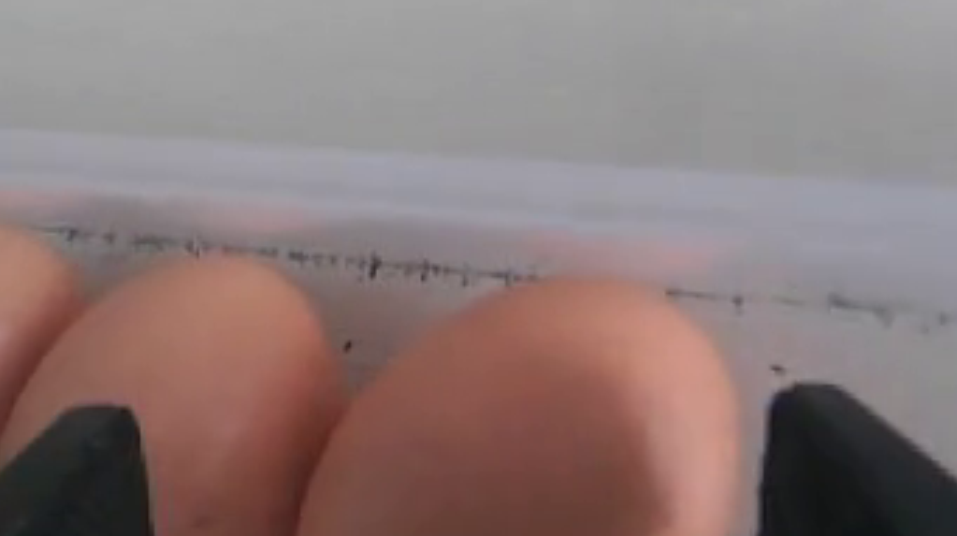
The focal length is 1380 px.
range to the brown egg at (514, 520) from gripper tips (cm)	2.5
